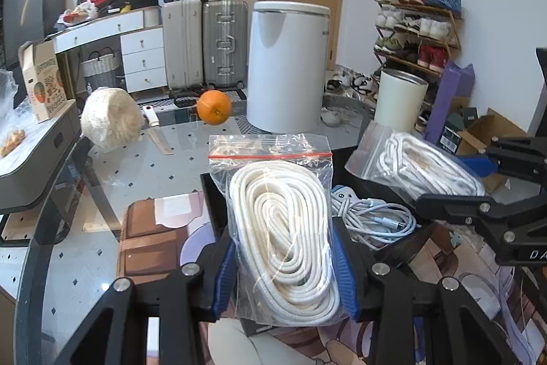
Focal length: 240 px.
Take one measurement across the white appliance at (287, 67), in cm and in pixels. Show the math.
True span: about 13.3 cm
Opposite edges: (248, 64), (325, 70)
Span in the image = sqrt((325 - 248)^2 + (70 - 64)^2) = 77 px
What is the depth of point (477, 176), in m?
0.150
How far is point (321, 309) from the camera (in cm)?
9.3
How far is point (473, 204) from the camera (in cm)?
11.2
